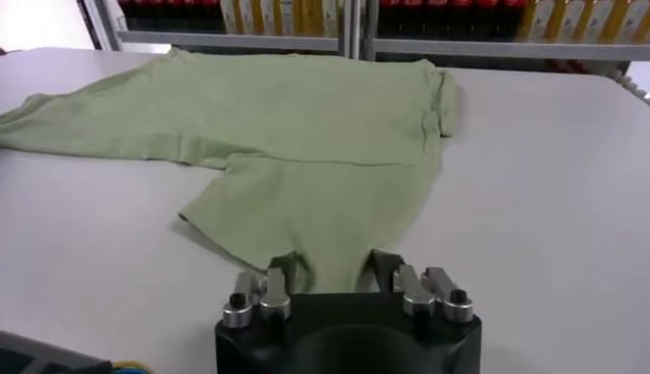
Input: depth of the point at (513, 109)
Measure in cm.
Output: 45.5cm.
Input: Need the camera-distance difference: the point at (406, 127) minus the point at (598, 221). Measure in cm.
Output: 13.6cm.
Input: Going by depth from the camera, is the point at (85, 67) the nearer one relative to the point at (85, 332)?
Output: No.
Input: Roughly how much farther back than the point at (477, 197) is the point at (18, 36) (cm)?
Output: 190.9cm.
